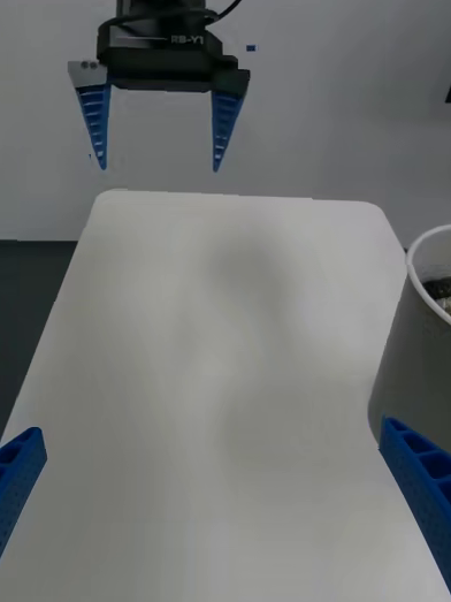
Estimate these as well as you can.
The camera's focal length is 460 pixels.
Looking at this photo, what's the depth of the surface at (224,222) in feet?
2.9
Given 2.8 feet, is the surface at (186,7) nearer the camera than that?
Yes.
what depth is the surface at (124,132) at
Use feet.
5.6
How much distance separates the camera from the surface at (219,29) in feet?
4.9
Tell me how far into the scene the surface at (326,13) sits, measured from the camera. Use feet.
4.9
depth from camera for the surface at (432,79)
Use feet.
5.4
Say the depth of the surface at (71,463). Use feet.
1.6
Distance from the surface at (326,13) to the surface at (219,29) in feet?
1.2
